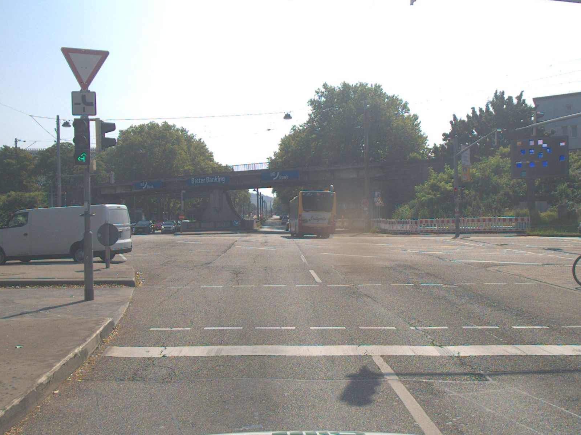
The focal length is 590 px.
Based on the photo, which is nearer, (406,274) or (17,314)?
(17,314)

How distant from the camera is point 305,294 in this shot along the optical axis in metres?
11.5

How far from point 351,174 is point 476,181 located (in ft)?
50.5

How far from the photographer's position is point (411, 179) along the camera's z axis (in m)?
56.3

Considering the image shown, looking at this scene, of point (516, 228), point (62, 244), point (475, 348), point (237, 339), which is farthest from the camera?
point (516, 228)

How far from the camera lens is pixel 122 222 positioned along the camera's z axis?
19715mm

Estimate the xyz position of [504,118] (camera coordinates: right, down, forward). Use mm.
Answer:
(24616, -10815, 67335)

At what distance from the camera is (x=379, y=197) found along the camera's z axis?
4971 centimetres

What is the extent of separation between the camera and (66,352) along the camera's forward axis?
583 cm

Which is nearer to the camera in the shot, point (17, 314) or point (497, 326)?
point (497, 326)

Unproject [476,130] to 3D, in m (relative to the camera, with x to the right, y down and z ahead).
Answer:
(22.47, -10.07, 70.99)

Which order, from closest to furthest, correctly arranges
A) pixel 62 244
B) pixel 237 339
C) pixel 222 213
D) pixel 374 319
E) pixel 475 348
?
pixel 475 348 < pixel 237 339 < pixel 374 319 < pixel 62 244 < pixel 222 213

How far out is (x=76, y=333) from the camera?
6.92m

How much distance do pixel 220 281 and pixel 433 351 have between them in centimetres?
787

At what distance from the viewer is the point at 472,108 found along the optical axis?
249ft

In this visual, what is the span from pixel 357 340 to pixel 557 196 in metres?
40.5

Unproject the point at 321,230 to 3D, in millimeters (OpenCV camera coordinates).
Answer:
(2040, 831, 38923)

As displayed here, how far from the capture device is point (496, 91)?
7252 cm

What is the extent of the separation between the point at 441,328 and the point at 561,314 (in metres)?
2.48

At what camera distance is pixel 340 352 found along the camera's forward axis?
256 inches

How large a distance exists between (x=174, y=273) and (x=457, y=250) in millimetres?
12241

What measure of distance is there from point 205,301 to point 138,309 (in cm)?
146

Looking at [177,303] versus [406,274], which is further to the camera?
[406,274]
